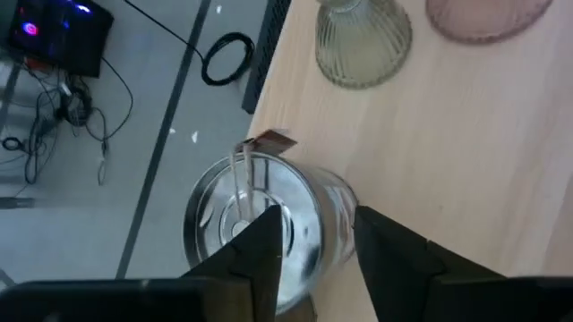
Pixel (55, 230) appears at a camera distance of 191cm.
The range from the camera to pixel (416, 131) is 19cm.
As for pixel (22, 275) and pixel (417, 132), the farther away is pixel (22, 275).
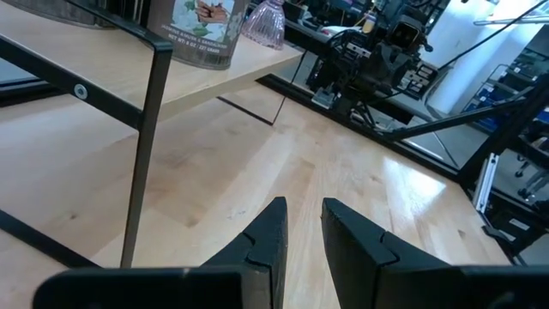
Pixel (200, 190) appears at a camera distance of 32cm.
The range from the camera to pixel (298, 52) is 47cm.
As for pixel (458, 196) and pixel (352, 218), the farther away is pixel (458, 196).
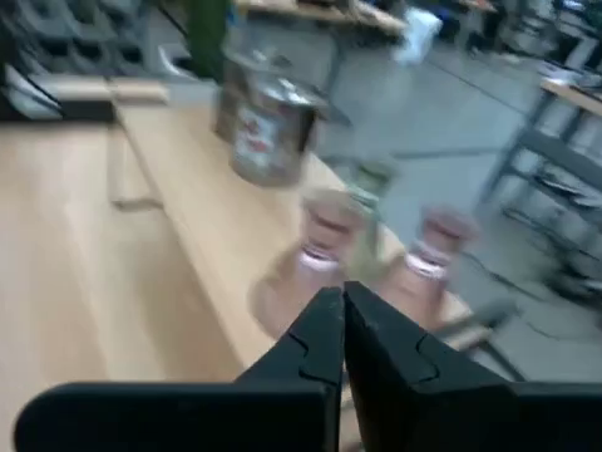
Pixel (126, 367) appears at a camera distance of 38cm.
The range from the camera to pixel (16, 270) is 43cm.
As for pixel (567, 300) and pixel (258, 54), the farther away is pixel (567, 300).
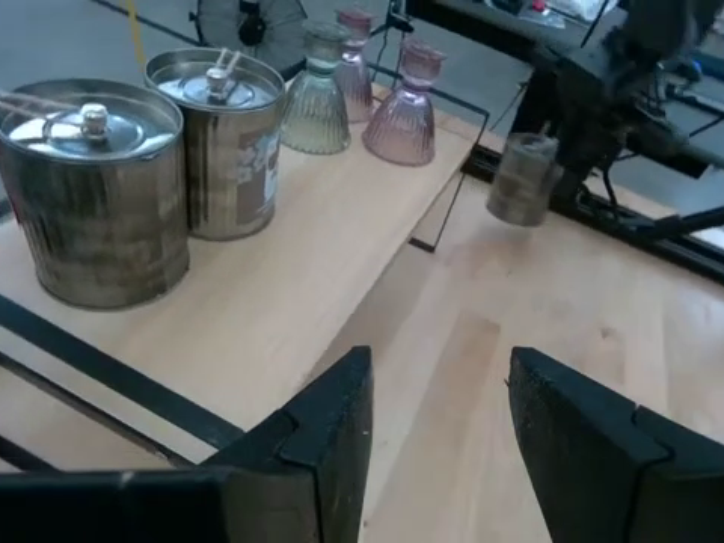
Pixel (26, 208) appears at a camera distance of 22cm.
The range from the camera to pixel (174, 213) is 25cm.
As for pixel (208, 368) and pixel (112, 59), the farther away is pixel (112, 59).
